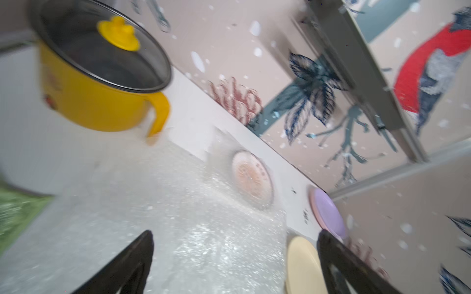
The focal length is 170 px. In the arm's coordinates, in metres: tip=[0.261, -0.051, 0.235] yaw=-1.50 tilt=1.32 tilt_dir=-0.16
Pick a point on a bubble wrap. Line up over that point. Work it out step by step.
Bubble wrap: pixel (219, 242)
Spot straight below the gripper: (120, 279)
Offset right in the picture: about 0.156 m
Offset up in the picture: about 0.067 m
Picture right, in the arm's axes = (cos(yaw), sin(yaw)) = (cos(-1.50), sin(-1.50)) = (0.071, -0.997)
Picture up, in the arm's axes = (-sin(yaw), cos(yaw)) = (0.997, 0.071)
Move = offset right * picture right + offset up * picture up = 0.156 * (0.071, -0.997) + 0.067 * (0.997, 0.071) = (0.078, -0.151) m
Goal = tip + move = (0.261, -0.051) + (0.078, -0.151) = (0.339, -0.202) m
Length of the move = sqrt(0.078^2 + (-0.151)^2) = 0.170 m
Lined up before the move (within 0.02 m)? 0.170 >= 0.02, so no
